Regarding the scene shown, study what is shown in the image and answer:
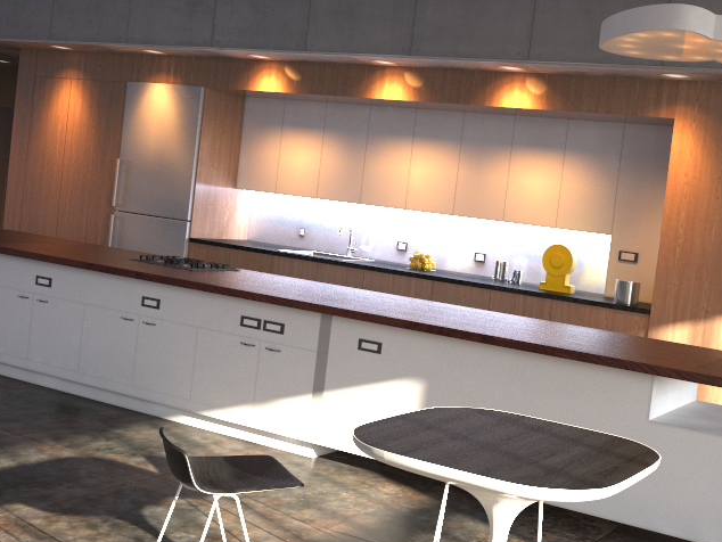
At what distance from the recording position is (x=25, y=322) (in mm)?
7612

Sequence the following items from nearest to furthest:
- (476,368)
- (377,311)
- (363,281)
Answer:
1. (476,368)
2. (377,311)
3. (363,281)

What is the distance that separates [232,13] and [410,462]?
6.63 metres

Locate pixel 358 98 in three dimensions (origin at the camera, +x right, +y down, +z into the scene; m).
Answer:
(-0.02, -1.47, 8.65)

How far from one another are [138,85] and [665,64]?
5320mm

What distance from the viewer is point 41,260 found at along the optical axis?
7.34 meters

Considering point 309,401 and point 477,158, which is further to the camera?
point 477,158

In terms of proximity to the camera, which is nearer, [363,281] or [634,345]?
[634,345]

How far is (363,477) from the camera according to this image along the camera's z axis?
5.93 meters

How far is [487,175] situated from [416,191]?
2.36 feet

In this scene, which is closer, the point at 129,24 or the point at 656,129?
the point at 656,129

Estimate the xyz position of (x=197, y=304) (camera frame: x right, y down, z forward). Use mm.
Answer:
(-1040, 215, 6701)

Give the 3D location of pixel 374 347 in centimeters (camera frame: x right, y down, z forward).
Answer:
(8, 45, 594)

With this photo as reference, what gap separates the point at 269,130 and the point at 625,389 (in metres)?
5.57

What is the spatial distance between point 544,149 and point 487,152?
0.53 m

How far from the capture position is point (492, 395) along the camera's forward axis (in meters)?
5.51

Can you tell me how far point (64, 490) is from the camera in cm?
527

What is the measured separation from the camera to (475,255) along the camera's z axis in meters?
8.80

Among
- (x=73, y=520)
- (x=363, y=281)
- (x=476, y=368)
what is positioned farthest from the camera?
(x=363, y=281)

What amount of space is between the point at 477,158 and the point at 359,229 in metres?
1.50

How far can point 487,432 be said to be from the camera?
3.13 metres

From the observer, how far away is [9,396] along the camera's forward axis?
7175 mm

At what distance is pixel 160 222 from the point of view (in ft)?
31.9
